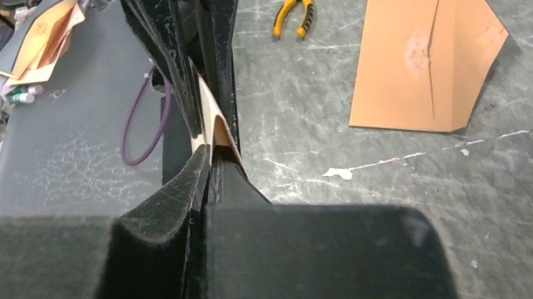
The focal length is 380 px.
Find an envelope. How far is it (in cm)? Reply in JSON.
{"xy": [434, 34], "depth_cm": 48.1}
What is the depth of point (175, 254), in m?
0.049
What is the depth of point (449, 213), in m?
0.379
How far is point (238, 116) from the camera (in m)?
0.547
